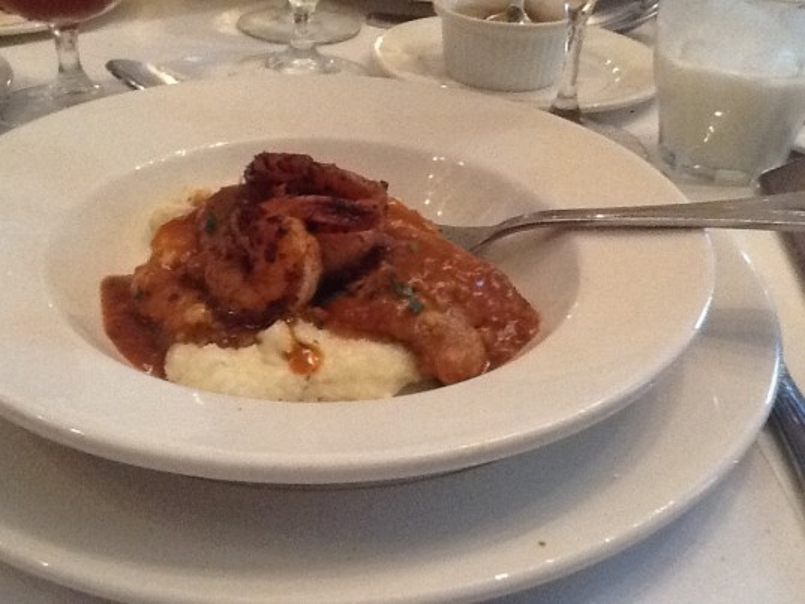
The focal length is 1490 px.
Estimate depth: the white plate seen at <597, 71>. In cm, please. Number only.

80.1

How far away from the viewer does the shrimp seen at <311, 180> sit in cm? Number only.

55.5

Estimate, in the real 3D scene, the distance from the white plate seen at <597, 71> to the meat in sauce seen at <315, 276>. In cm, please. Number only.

31.9

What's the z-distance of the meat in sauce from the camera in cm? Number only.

53.8

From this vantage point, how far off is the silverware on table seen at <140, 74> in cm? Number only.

73.1

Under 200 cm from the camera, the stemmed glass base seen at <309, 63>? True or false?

True

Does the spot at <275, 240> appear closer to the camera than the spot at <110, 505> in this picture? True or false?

False

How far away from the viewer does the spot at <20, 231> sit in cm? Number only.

53.6

